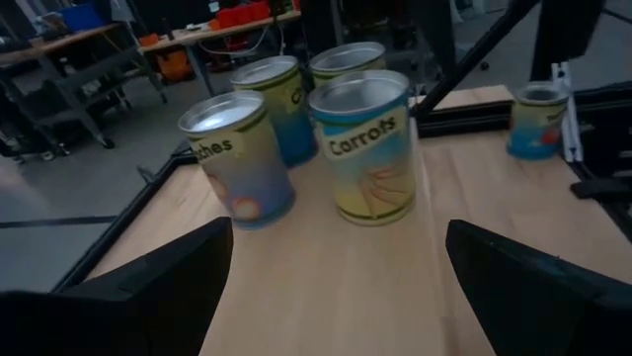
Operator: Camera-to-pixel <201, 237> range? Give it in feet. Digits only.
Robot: 0.3
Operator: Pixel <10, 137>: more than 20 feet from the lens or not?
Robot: No
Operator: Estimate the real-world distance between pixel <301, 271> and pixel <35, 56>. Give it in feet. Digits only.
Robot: 13.1
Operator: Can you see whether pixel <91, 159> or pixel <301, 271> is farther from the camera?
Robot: pixel <91, 159>
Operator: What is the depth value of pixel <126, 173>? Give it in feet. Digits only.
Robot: 9.3
